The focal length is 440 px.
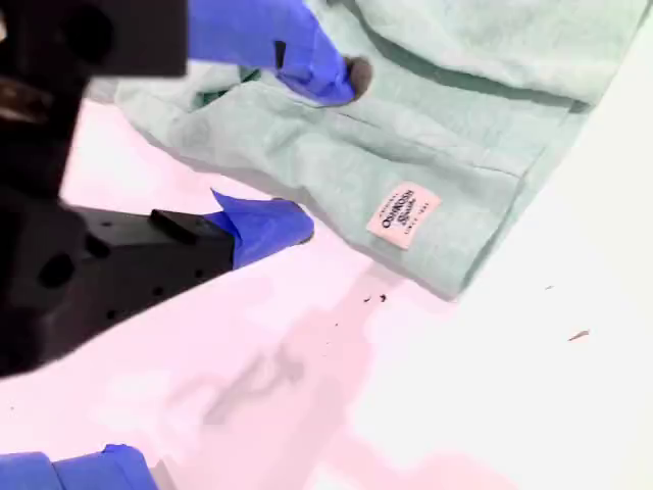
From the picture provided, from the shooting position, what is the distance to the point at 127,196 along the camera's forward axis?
0.802ft

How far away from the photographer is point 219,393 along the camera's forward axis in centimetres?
19.8

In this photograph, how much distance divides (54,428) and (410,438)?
0.193 m

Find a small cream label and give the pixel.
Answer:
[405,214]

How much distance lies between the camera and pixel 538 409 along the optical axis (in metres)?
0.148

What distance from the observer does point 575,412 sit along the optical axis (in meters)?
0.143

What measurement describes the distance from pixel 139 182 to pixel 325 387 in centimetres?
15.9

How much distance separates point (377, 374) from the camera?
17.1 centimetres

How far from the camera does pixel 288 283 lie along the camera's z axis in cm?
19.4

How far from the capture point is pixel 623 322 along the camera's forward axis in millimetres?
143

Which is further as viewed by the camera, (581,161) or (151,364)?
(151,364)

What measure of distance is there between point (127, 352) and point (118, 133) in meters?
0.134

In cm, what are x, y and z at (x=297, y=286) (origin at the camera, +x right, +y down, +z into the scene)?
(-2.3, 2.4, 19.2)

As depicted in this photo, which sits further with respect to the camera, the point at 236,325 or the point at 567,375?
the point at 236,325

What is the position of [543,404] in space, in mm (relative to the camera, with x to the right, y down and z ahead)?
(64, 61, 147)

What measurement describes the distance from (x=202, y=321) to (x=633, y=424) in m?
0.172

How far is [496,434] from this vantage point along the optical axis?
151 mm
